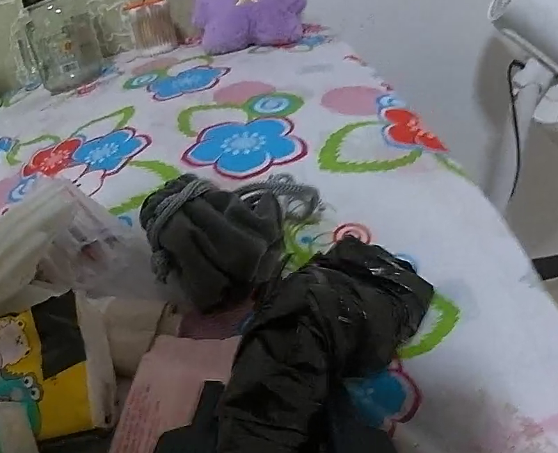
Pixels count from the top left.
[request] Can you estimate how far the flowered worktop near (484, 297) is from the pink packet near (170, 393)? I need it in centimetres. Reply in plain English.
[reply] In the real scene, the pink packet near (170, 393) and the flowered worktop near (484, 297) are separated by 12.8 cm, point to point.
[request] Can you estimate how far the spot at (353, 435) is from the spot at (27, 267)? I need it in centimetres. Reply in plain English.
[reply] In the real scene, the spot at (27, 267) and the spot at (353, 435) are separated by 13.5 cm, point to point.
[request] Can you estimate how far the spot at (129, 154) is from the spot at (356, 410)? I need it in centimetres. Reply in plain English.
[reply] In the real scene, the spot at (356, 410) and the spot at (129, 154) are separated by 25.6 cm, point to point.
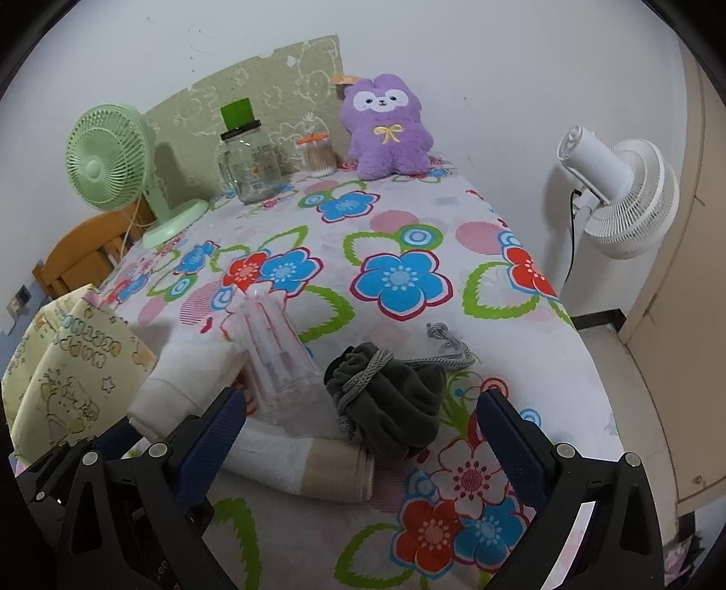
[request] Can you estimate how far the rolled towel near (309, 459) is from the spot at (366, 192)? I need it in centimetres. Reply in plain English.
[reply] In the real scene, the spot at (366, 192) and the rolled towel near (309, 459) are separated by 35.0 cm, point to point.
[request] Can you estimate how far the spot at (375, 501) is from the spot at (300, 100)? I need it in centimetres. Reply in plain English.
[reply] In the real scene, the spot at (300, 100) and the spot at (375, 501) are separated by 60.9 cm, point to point.
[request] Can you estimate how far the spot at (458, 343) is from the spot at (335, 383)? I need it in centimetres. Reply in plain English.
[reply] In the real scene, the spot at (335, 383) and the spot at (458, 343) are separated by 8.1 cm, point to point.
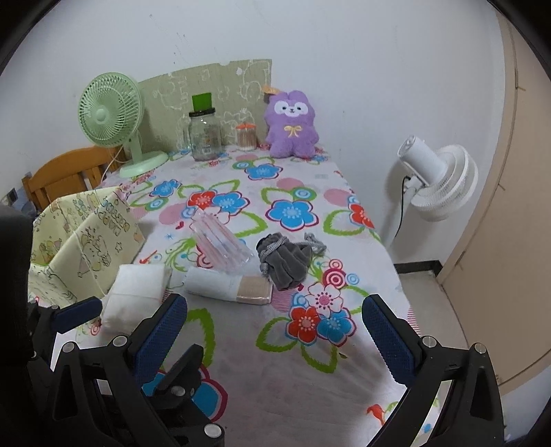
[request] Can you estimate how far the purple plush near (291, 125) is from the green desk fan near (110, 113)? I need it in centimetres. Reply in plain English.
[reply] In the real scene, the green desk fan near (110, 113) and the purple plush near (291, 125) are separated by 47.1 cm, point to point.
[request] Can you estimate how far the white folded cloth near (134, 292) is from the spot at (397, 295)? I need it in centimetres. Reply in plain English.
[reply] In the real scene, the spot at (397, 295) and the white folded cloth near (134, 292) are separated by 29.2 cm, point to point.
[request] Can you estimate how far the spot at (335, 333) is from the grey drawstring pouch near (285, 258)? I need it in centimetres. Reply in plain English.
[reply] In the real scene, the grey drawstring pouch near (285, 258) and the spot at (335, 333) are separated by 9.1 cm, point to point.
